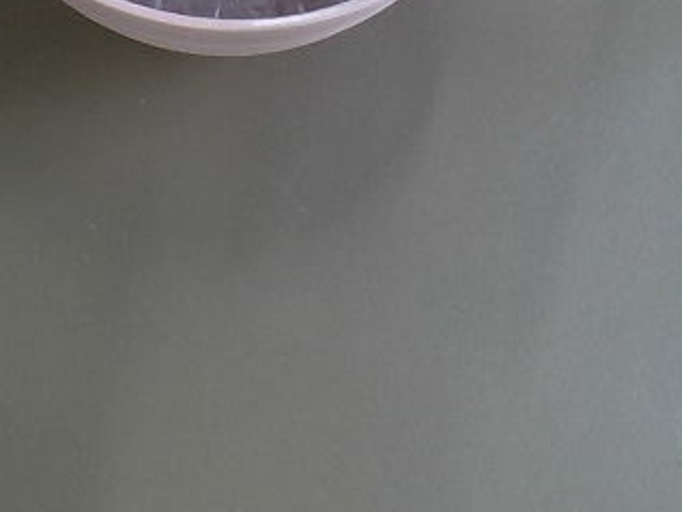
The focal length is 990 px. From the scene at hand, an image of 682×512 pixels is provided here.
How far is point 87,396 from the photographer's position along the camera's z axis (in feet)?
1.154

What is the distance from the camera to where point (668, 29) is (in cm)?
41.1

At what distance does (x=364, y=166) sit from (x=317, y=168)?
0.018 meters

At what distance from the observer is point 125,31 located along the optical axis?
318mm

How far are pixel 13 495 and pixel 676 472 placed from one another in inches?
9.50

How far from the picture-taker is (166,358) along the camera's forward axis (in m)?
0.359

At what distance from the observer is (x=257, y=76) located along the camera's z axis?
383 mm

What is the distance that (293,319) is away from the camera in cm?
36.8

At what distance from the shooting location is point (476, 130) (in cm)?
39.2

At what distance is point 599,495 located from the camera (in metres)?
0.373

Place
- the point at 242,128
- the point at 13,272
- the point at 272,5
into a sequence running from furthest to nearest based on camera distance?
the point at 242,128
the point at 13,272
the point at 272,5

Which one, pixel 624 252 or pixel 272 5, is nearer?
pixel 272 5

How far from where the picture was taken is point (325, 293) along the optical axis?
372mm

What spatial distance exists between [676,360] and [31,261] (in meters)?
0.242

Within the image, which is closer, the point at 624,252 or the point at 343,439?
the point at 343,439

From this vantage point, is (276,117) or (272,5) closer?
(272,5)

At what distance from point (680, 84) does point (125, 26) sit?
219 millimetres

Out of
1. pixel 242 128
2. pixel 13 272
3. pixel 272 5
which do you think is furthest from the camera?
pixel 242 128

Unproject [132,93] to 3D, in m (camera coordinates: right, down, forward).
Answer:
(-0.079, -0.062, 0.375)

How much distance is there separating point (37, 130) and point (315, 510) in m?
0.175

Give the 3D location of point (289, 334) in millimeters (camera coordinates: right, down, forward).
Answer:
(-19, 29, 367)

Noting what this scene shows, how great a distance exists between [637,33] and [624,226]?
0.077 metres

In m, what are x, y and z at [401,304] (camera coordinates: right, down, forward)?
(0.022, 0.018, 0.375)
